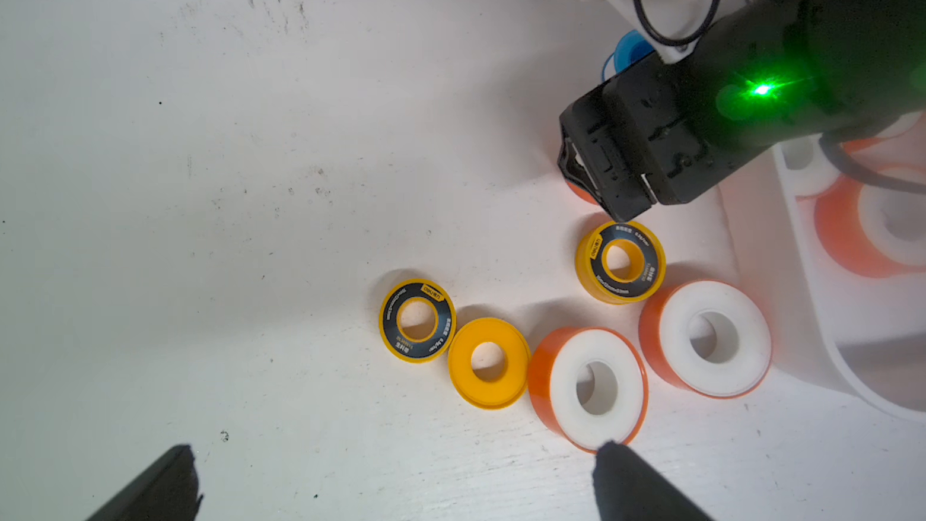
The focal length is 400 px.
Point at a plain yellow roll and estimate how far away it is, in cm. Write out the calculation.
Position in the image: (487, 382)
Edges: (448, 357), (527, 369)
Size in pixels = √((527 − 448)² + (369 − 357)²) = 80 px
Real size ≈ 5.4 cm
Depth = focal length × real size / size in pixels = 400 × 5.4 / 80 = 27.0 cm
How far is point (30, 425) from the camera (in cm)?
29.2
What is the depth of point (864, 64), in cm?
12.0
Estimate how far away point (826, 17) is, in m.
0.124
